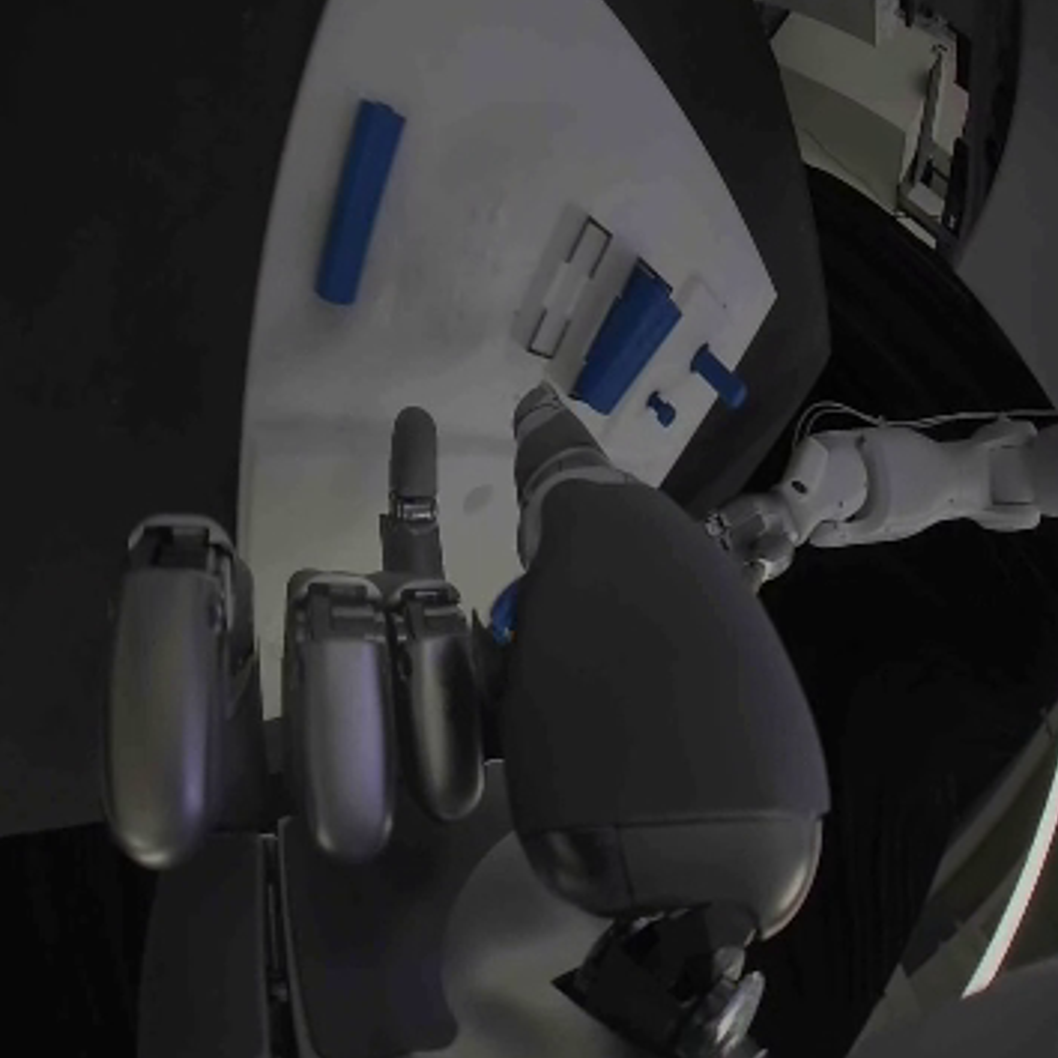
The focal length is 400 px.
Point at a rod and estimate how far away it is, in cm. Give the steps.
Pixel: (354, 198)
Edge pixels: (329, 299), (383, 107)
Apparent span = sqrt((383 - 329)^2 + (299 - 107)^2) = 199 px
Actual span ≈ 5.1 cm
Depth = focal length * actual span / apparent span = 400 * 5.1 / 199 = 10.3 cm
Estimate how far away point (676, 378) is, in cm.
27.4
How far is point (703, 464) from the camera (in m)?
0.435
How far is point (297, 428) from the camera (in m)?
0.153
